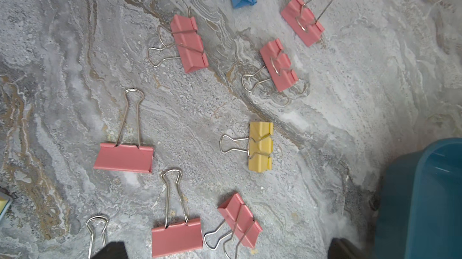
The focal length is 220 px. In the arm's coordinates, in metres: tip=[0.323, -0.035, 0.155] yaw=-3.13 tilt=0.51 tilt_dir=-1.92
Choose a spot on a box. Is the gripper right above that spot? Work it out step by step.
Box: at (457, 212)
Spot straight below the gripper: (201, 175)
Offset right in the image ≈ 0.332 m
Offset up in the image ≈ -0.054 m
Image right, in the arm's axes = (cos(yaw), sin(yaw)) = (cos(-3.13), sin(-3.13)) = (-1.000, -0.012)
Image up, in the arm's axes = (-sin(yaw), cos(yaw)) = (0.012, -1.000)
Move = offset right * image right + offset up * image up = 0.332 * (-1.000, -0.012) + (-0.054) * (0.012, -1.000) = (-0.333, 0.050) m
Target = tip + move = (0.323, -0.035) + (-0.333, 0.050) = (-0.010, 0.015) m
Distance to move = sqrt((-0.333)^2 + 0.050^2) = 0.337 m
Lined up (within 0.02 m)? 0.337 >= 0.02, so no
